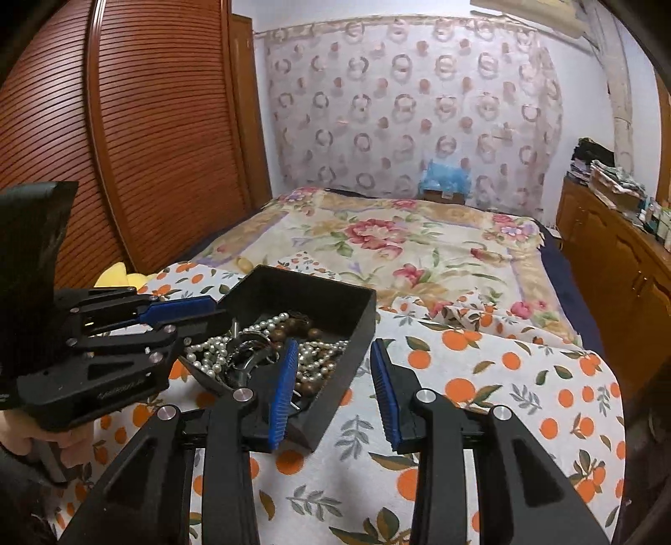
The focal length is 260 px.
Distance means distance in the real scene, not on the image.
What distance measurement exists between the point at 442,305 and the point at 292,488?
57.0 centimetres

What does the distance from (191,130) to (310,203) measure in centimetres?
70.4

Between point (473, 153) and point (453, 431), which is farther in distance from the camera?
point (473, 153)

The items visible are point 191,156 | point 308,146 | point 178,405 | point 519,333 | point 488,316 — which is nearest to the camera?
point 178,405

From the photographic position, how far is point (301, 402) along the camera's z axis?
18.5 cm

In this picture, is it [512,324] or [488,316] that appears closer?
[512,324]

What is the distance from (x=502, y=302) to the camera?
0.641 meters

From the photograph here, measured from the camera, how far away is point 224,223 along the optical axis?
3.813ft

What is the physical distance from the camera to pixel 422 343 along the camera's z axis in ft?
0.760

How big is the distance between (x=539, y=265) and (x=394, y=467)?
1.019 meters

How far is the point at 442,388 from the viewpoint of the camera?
0.628 feet

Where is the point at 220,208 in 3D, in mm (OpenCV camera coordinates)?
(-539, -356, 1110)

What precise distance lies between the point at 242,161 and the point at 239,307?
46.65 inches

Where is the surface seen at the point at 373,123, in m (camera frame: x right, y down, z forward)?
(0.291, -1.198, 1.656)

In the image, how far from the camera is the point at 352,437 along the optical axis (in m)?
0.169

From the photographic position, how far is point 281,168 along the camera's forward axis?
84.53 inches

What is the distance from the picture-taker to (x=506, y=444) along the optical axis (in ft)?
0.166
